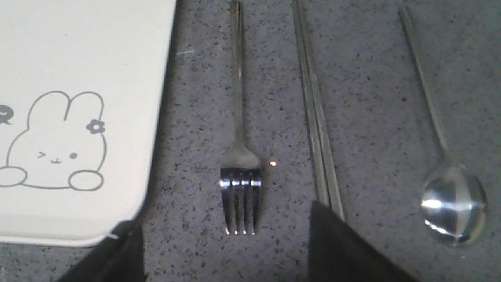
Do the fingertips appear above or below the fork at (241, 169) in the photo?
Below.
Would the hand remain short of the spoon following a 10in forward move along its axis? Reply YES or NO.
NO.
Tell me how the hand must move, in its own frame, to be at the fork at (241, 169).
0.3in right; 1.6in down; 5.2in forward.
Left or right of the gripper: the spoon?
Right.
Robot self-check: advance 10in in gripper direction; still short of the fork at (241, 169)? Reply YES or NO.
NO.
